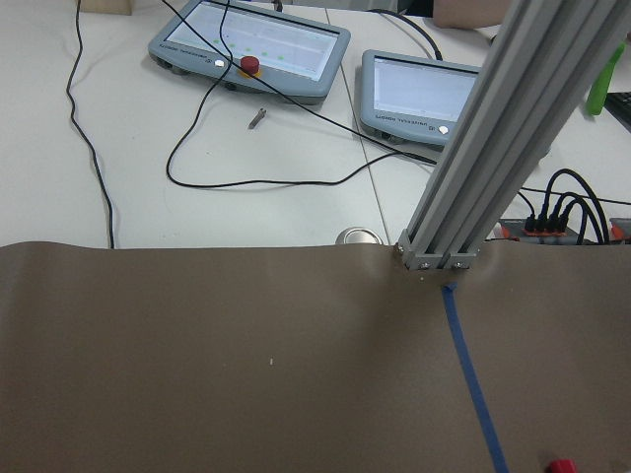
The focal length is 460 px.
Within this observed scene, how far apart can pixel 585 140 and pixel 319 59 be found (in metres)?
0.48

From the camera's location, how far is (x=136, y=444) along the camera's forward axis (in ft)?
1.01

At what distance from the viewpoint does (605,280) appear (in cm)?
45.7

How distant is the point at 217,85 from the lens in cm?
73.4

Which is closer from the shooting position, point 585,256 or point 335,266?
point 335,266

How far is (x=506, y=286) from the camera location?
0.43m

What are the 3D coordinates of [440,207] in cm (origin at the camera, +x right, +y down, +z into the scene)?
(9.8, -2.4, 36.0)

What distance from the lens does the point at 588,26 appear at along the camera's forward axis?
0.845 ft

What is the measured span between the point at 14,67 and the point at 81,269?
502 mm

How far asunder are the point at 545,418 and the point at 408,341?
120mm

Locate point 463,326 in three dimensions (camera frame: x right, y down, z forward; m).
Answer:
(0.130, 0.077, 0.401)

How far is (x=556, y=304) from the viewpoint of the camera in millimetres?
430

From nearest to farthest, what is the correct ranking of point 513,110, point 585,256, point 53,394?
point 513,110, point 53,394, point 585,256

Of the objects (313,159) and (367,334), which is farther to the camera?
(313,159)

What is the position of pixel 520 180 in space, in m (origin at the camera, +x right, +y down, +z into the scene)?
(0.156, -0.044, 0.348)

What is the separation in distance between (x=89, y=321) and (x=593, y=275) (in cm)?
46.8

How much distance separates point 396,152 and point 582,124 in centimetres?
38.2

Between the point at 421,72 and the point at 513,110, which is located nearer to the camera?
the point at 513,110

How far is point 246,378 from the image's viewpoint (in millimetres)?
347

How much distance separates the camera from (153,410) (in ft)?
1.06

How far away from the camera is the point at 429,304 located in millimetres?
409

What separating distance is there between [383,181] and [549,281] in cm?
27.7

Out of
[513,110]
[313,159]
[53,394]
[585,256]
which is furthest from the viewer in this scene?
[313,159]
